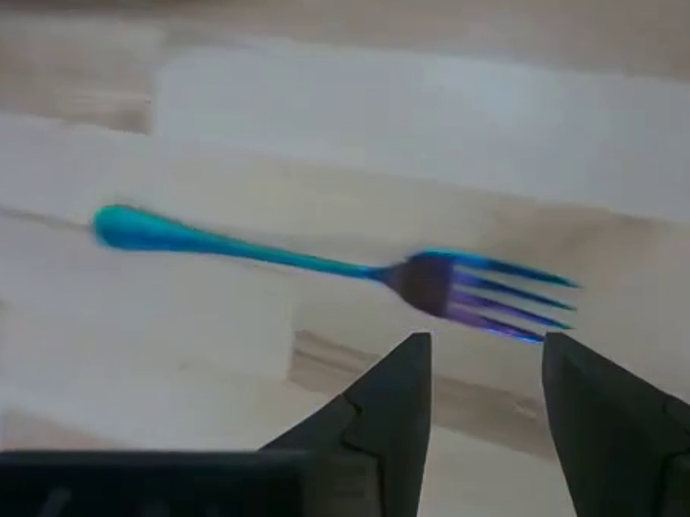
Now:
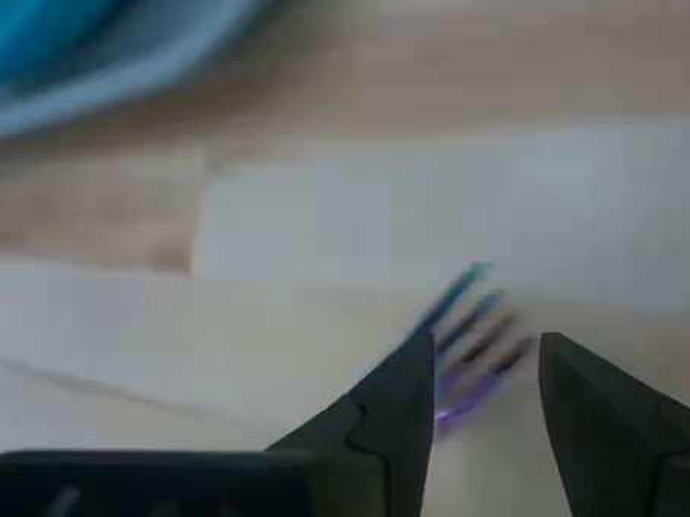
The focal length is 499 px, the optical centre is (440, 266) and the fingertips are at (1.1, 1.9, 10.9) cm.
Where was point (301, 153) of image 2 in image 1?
[247, 45]
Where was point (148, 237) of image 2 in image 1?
[106, 99]
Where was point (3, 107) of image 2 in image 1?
out of view
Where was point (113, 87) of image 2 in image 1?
out of view
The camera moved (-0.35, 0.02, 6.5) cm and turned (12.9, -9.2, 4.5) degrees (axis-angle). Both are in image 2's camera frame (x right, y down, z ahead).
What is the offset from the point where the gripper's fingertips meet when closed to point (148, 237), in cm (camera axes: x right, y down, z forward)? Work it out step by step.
Same point in image 1: (106, 99)
Lens distortion: small
With the camera's turn undone = (106, 99) rotated by (-12.9, 9.2, -4.5) degrees = (216, 246)
Shift in x = 216 - 148 = 68 px
Pixels from centre = 216 - 440 = -224 px
Depth = (focal length * move right - pixels from centre * move ahead) / shift = (499 * (-0.35) - (-224) * 6.5) / 68 = (-174.65 - (-1456)) / 68 = 1281.35 / 68 = 18.8 cm
Right of the camera = (x - centre x) * depth / focal length = (148 - 440) * 18.8 / 499 = -11.0 cm
Down from the camera = (y - centre y) * depth / focal length = (237 - 266) * 18.8 / 499 = -1.1 cm
From the fingertips = (right, down, depth) - fingertips = (-11.0, -1.1, 18.8) - (1.1, 1.9, 10.9) = (-12.1, -3.0, 7.9) cm
Is that point where the fingertips would close? no
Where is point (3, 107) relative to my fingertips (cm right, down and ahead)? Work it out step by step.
Same point in image 1: out of view, so can't triangulate
Depth: about 20.6 cm
Right of the camera: about -18.3 cm
Down from the camera: about -6.7 cm
From the fingertips = (right, down, depth) - fingertips = (-18.3, -6.7, 20.6) - (1.1, 1.9, 10.9) = (-19.4, -8.6, 9.7) cm
Is that point where the fingertips would close? no
